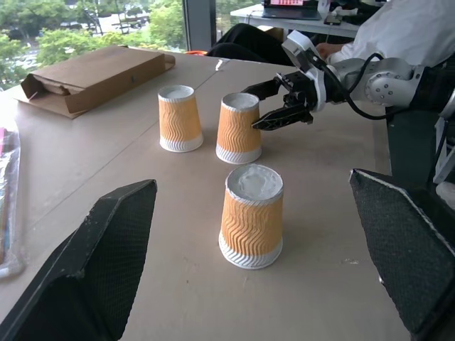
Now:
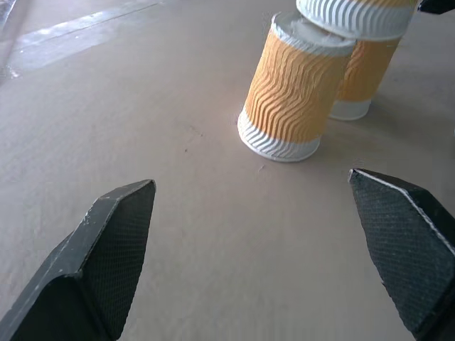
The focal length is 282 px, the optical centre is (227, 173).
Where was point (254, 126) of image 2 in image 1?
[232, 249]
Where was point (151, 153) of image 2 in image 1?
[164, 293]
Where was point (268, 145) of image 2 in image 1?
[246, 260]
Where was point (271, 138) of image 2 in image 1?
[247, 255]
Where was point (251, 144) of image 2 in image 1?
[233, 261]
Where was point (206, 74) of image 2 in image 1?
[185, 205]
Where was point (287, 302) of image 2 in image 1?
out of view
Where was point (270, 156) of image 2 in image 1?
[250, 267]
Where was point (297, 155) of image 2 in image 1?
[268, 262]
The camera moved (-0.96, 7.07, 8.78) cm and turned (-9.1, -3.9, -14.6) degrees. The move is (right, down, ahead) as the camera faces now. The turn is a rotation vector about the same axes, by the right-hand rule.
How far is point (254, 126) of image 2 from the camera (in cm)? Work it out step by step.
Same point in image 1: (232, 249)
Lens distortion: small
Without the rotation = (232, 249) rotated by (9.1, 3.9, 14.6) degrees = (237, 204)
Parallax in y = 204 - 126 = 78 px
Pixels from centre = 204 - 173 = 31 px
Depth = (focal length * move down - pixels from centre * move ahead) / parallax = (282 * 7.07 - 31 * 8.78) / 78 = (1993.74 - 272.18) / 78 = 1721.56 / 78 = 22.1 cm
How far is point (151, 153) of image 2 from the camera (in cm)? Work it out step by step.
Same point in image 1: (164, 293)
Lens distortion: small
Without the rotation = (164, 293) rotated by (9.1, 3.9, 14.6) degrees = (165, 226)
Parallax in y = 226 - 153 = 73 px
Pixels from centre = 226 - 173 = 53 px
Depth = (focal length * move down - pixels from centre * move ahead) / parallax = (282 * 7.07 - 53 * 8.78) / 73 = (1993.74 - 465.34) / 73 = 1528.4 / 73 = 20.9 cm
